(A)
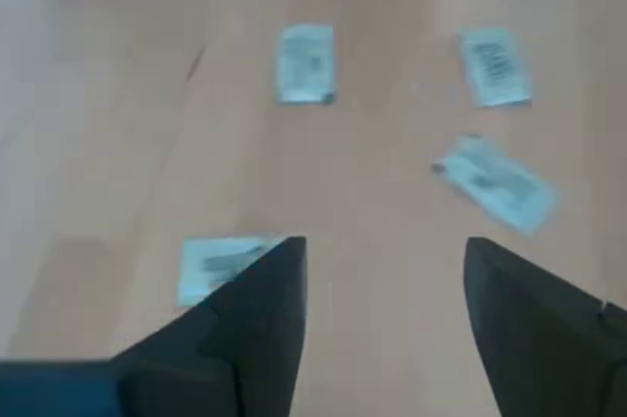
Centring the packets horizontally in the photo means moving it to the left.
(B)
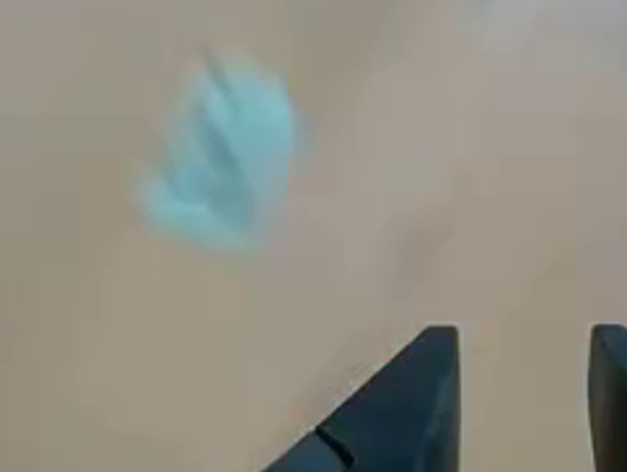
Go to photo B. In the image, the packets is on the left.
